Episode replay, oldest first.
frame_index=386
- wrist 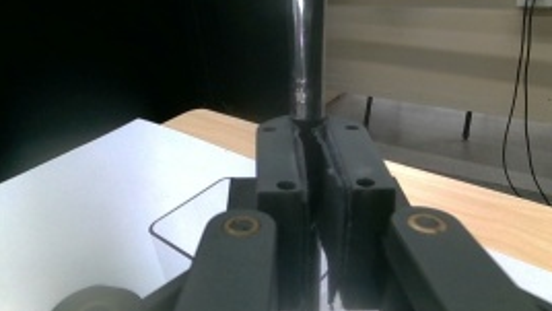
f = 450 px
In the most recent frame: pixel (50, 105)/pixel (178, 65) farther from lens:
Pixel (178, 65)
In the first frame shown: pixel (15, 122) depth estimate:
117.3 centimeters
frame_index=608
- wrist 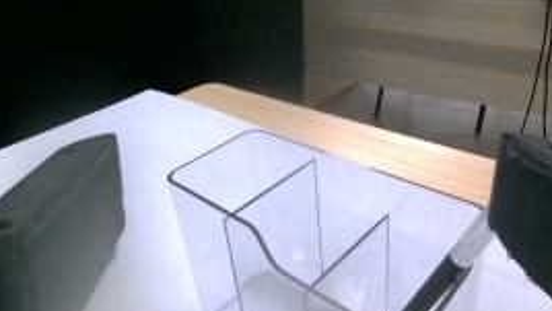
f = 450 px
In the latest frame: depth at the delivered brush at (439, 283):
15.8 centimeters
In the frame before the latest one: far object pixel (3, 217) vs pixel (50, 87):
Pixel (50, 87)
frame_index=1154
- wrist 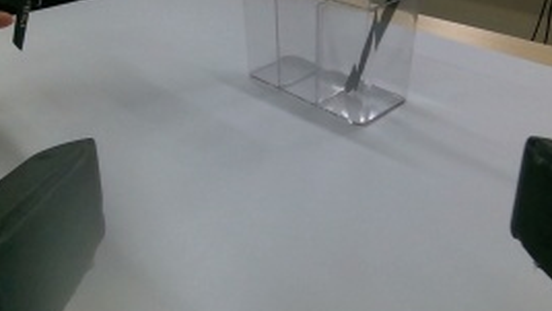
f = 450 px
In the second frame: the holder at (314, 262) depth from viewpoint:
24.6 centimeters
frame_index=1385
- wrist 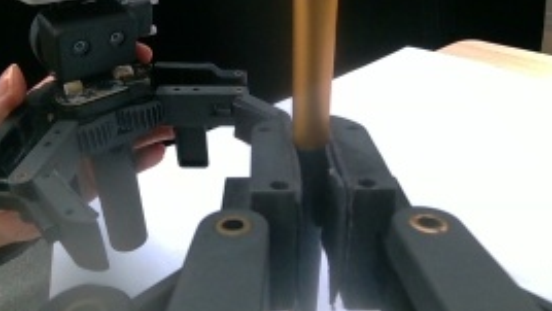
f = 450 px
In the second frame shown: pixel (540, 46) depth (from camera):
124.5 centimeters
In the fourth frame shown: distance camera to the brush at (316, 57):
8.5 centimeters
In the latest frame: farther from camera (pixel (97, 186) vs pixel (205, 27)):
Pixel (205, 27)
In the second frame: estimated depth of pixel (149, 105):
55.4 centimeters
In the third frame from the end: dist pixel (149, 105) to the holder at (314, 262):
37.6 centimeters
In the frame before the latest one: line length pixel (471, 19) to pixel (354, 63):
144.6 centimeters
